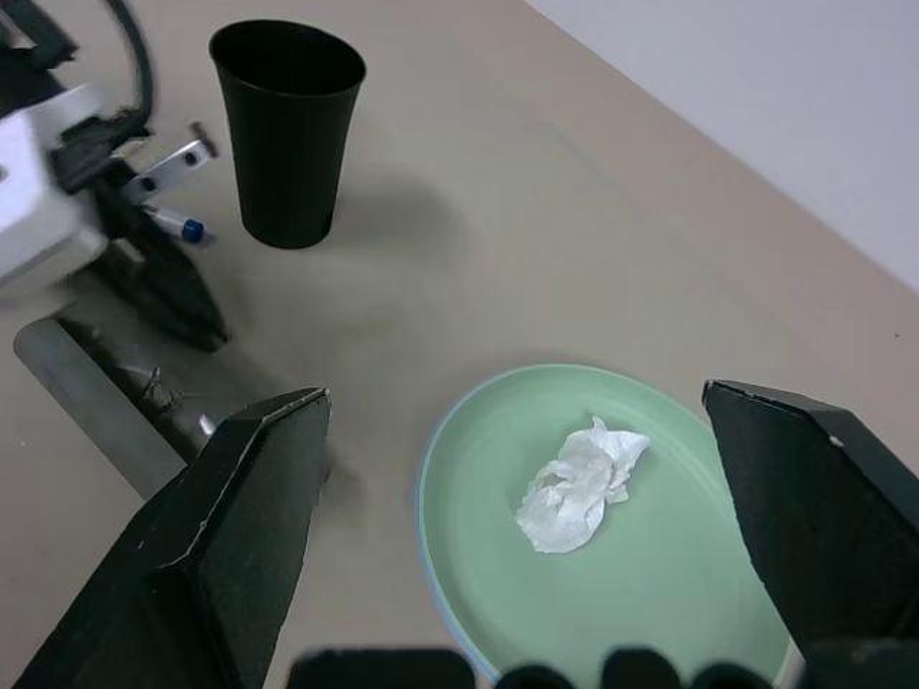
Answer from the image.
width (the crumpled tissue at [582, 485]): 1.4 inches
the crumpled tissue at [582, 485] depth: 11.4 inches
